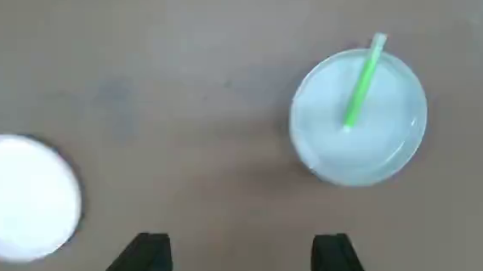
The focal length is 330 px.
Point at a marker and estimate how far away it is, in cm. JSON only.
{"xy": [362, 83], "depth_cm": 43.8}
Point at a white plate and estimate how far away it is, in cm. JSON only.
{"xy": [28, 198], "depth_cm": 46.8}
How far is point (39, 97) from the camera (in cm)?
45.1
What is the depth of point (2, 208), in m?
0.470
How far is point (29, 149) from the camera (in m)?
0.452
